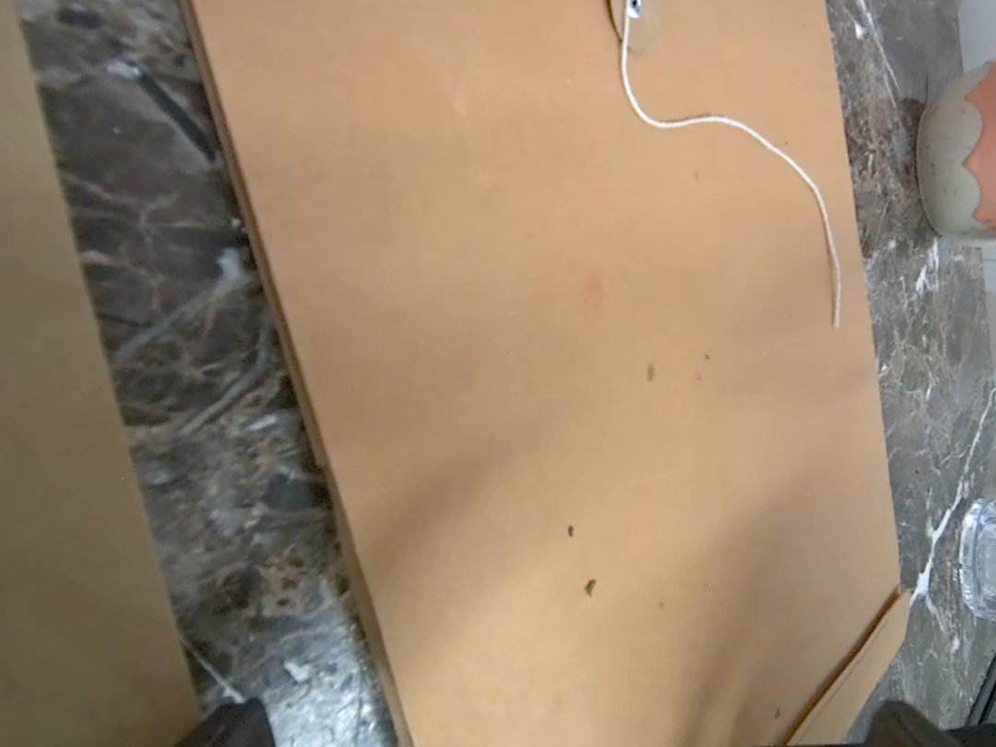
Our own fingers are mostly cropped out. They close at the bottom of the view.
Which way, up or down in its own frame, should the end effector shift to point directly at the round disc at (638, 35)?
up
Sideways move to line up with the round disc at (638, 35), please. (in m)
0.022 right
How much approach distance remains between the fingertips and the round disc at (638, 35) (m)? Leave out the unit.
0.136
